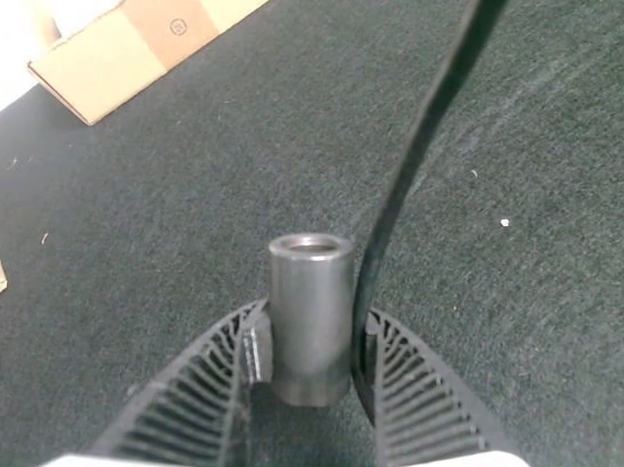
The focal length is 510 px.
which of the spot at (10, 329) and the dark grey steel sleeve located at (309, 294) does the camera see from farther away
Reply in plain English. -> Farther: the spot at (10, 329)
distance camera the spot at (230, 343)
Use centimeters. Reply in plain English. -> Estimated at 11.1 cm.
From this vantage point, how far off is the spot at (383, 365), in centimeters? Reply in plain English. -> The depth is 10.5 cm.
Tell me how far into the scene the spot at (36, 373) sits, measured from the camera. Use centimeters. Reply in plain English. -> Its depth is about 24.3 cm.
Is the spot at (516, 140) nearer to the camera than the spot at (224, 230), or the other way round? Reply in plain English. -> It looks like the spot at (516, 140) is nearer.
